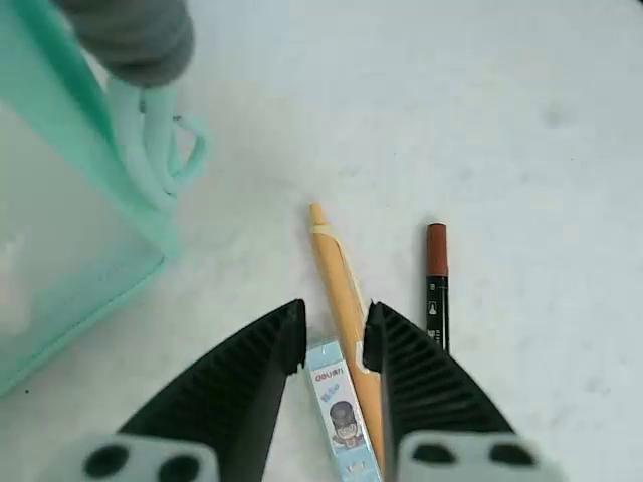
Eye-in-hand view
how far between point (121, 340) and point (164, 437)
Use mm. No need to be exact.
About 138 mm
Estimate the camera's range to point (164, 437). Use mm. No need to be exact.
About 82 mm
Looking at this photo, what's the depth of point (121, 340), in mm? No need to be exact.
About 203 mm
